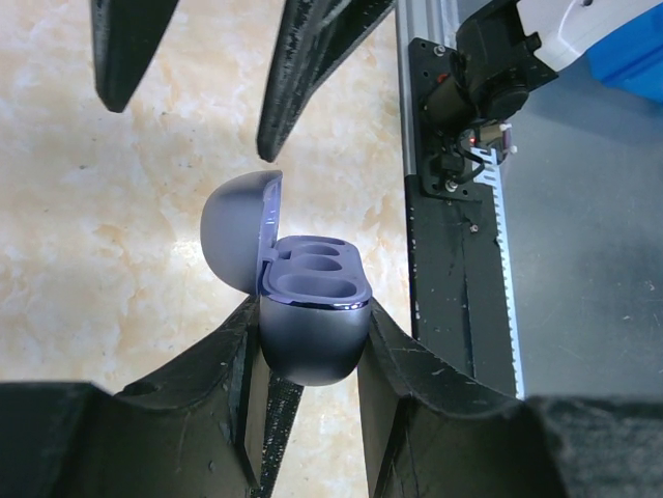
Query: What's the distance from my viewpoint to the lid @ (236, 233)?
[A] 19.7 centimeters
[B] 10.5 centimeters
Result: [B] 10.5 centimeters
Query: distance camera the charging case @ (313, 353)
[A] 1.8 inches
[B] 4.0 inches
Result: [B] 4.0 inches
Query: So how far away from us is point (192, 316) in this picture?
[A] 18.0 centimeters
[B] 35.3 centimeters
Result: [B] 35.3 centimeters
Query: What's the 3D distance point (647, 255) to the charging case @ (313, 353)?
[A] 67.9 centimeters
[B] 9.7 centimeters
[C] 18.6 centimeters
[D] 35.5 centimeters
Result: [A] 67.9 centimeters
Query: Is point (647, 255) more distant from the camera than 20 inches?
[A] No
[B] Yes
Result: [B] Yes
